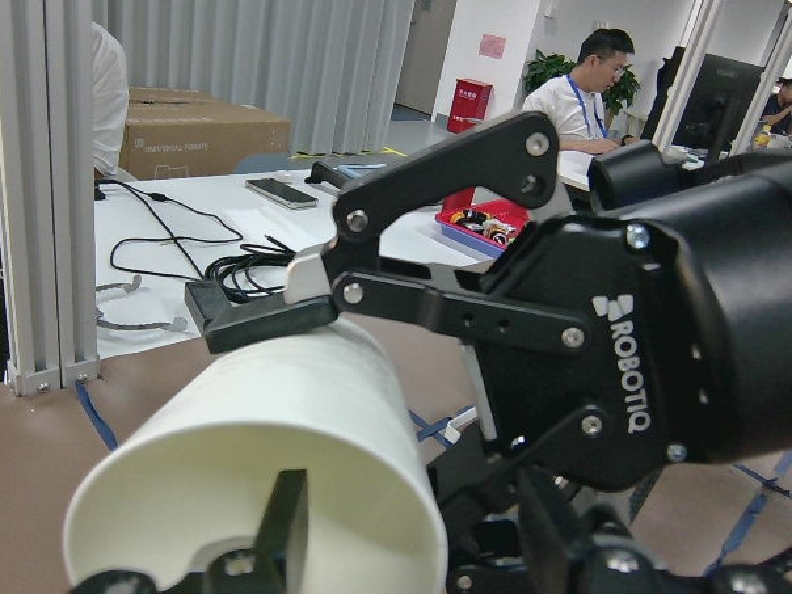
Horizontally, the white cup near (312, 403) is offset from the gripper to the left.
